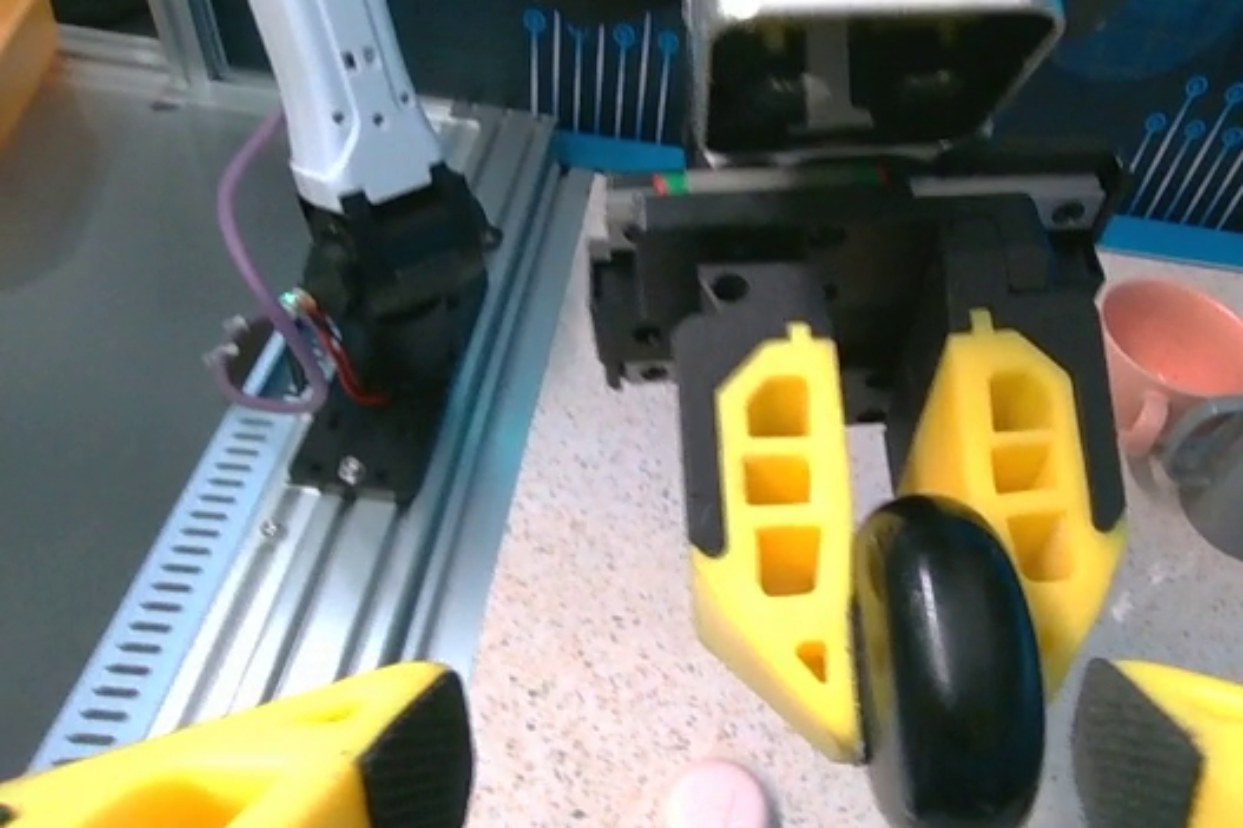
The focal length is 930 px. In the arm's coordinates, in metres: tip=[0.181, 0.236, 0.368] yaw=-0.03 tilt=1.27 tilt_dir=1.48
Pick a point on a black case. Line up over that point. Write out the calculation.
Black case: pixel (949, 668)
Going straight down, the gripper lands: below the image
Error right in the image: about 0.026 m
Error up in the image: about 0.015 m
Image right, in the arm's axes = (cos(yaw), sin(yaw)) = (cos(-0.03), sin(-0.03)) = (1.000, -0.030)
Image up, in the arm's axes = (-sin(yaw), cos(yaw)) = (0.030, 1.000)
Move = error right * image right + error up * image up = 0.026 * (1.000, -0.030) + 0.015 * (0.030, 1.000) = (0.026, 0.014) m
Goal = tip + move = (0.181, 0.236) + (0.026, 0.014) = (0.207, 0.250) m
Length of the move = sqrt(0.026^2 + 0.014^2) = 0.030 m
Lined up before moving (within 0.02 m)? 0.030 >= 0.02, so no
